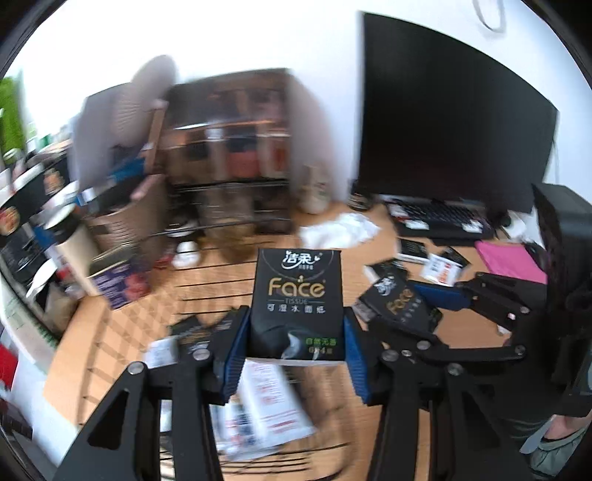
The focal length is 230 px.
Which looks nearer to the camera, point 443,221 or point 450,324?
point 450,324

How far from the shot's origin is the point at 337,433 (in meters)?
0.183

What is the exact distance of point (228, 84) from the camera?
0.315 m

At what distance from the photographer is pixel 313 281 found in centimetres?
11.7

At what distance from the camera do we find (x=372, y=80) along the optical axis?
251 mm

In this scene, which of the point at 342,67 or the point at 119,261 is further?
the point at 342,67

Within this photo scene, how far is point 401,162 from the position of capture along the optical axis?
33.6 cm

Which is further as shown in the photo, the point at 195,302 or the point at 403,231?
the point at 403,231

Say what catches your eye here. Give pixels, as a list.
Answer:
- wire basket (207, 281)

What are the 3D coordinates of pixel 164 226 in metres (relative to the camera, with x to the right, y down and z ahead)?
(-0.252, -0.048, 0.395)

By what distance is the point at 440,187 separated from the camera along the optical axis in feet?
1.164

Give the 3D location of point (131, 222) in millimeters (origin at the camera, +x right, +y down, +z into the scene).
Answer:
(-269, -49, 308)

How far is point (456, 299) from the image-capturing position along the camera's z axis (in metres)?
0.136

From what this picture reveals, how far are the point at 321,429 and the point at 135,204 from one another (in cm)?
41.2

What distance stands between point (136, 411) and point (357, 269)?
36.7 cm

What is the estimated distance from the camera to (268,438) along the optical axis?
15.1 centimetres

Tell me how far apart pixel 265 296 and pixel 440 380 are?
90 millimetres

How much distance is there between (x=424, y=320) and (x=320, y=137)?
44.4 centimetres
